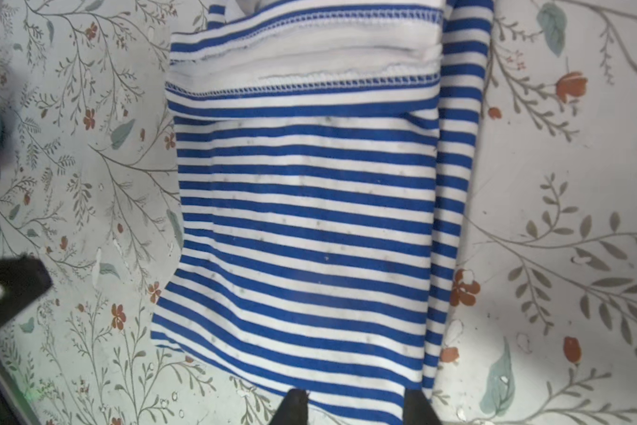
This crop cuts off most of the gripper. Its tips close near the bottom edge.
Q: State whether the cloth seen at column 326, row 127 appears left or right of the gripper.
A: left
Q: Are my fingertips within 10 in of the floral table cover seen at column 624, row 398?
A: yep
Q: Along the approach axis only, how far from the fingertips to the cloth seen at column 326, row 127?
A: 9.2 cm
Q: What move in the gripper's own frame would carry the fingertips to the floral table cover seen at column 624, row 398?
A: 10.4 cm right / 2.2 cm down / 1.8 cm forward
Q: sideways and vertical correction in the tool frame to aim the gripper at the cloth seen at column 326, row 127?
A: 1.2 cm left / 6.0 cm up
